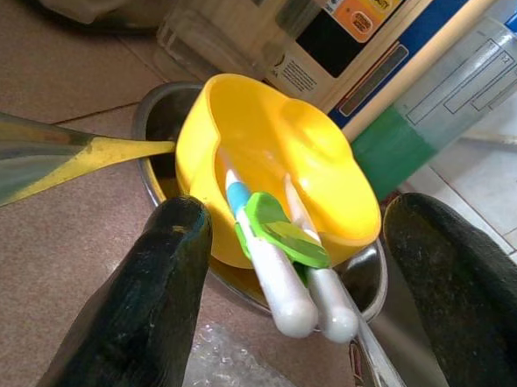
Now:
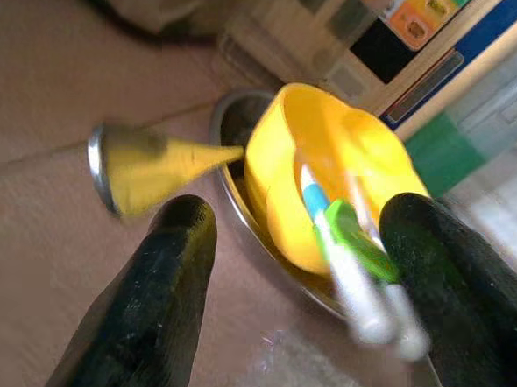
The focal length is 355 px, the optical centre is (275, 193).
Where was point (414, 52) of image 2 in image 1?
[361, 45]
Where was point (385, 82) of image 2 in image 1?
[335, 76]
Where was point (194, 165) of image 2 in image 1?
[105, 159]
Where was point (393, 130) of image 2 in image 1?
[345, 123]
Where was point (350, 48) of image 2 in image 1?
[297, 40]
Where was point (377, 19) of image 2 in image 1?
[322, 11]
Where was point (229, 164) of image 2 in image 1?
[152, 159]
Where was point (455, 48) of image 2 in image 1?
[399, 41]
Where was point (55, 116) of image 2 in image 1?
out of view
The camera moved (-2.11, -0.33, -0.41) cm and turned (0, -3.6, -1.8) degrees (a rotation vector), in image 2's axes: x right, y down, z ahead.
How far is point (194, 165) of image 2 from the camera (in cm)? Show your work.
Match in image 1: (105, 159)
Lens distortion: small
With the camera's turn undone = (105, 159) rotated by (0, 3.6, 1.8) degrees = (133, 155)
Shift in x = 133 - 194 = -61 px
Pixels from centre = 133 - 275 = -142 px
Depth = (focal length × move right - pixels from centre × move ahead) / shift = (355 × (-2.11) - (-142) × (-0.41)) / (-61) = (-749.05 - 58.22) / (-61) = -807.27 / (-61) = 13.2 cm
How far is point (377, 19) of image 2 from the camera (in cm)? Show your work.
Match in image 1: (322, 11)
Lens distortion: small
With the camera's turn undone = (322, 11) rotated by (0, 3.6, 1.8) degrees = (351, 11)
Shift in x = 351 - 377 = -26 px
Pixels from centre = 351 - 275 = 76 px
Depth = (focal length × move right - pixels from centre × move ahead) / shift = (355 × (-2.11) - 76 × (-0.41)) / (-26) = (-749.05 - (-31.16)) / (-26) = -717.89 / (-26) = 27.6 cm
